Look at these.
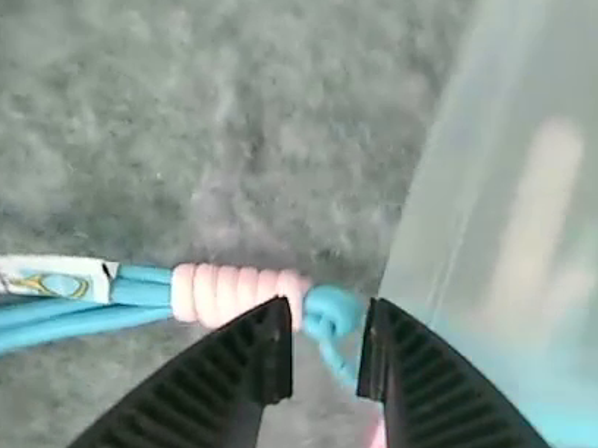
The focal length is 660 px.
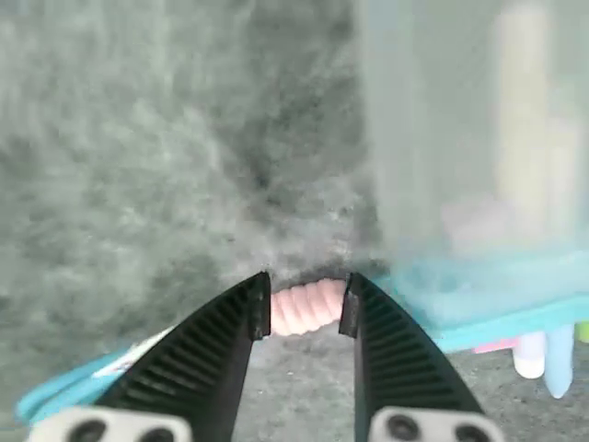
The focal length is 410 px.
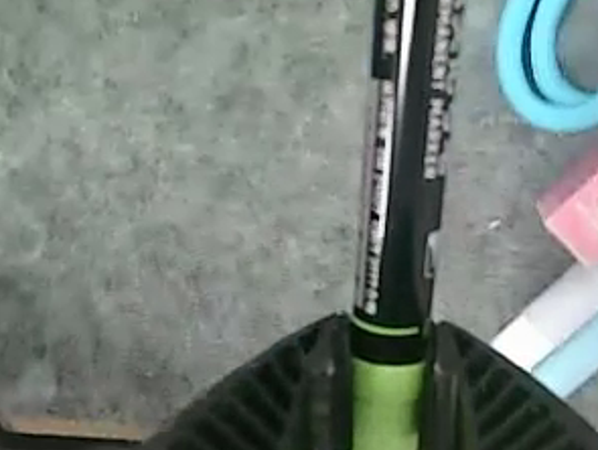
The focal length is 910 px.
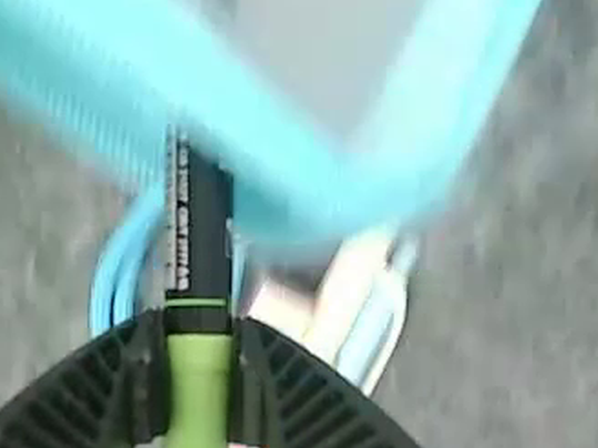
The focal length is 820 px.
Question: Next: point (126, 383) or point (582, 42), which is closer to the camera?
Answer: point (126, 383)

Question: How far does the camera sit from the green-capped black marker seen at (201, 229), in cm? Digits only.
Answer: 12.6

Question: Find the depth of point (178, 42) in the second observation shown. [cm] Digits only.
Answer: 10.0

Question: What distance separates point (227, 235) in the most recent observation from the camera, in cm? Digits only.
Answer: 12.8

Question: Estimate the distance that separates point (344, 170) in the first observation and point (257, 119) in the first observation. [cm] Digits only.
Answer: 2.3

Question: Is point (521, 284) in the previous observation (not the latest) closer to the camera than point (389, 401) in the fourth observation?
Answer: Yep.

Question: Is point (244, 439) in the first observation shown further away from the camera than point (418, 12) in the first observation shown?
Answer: Nope.

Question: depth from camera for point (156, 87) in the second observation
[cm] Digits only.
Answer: 10.5

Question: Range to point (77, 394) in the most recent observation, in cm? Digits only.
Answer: 10.9

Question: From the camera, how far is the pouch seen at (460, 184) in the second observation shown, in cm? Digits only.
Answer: 12.7

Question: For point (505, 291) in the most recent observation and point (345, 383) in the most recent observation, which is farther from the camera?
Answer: point (505, 291) in the most recent observation

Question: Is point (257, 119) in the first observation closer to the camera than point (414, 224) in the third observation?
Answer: Nope.

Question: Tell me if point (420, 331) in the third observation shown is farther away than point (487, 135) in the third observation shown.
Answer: Nope.

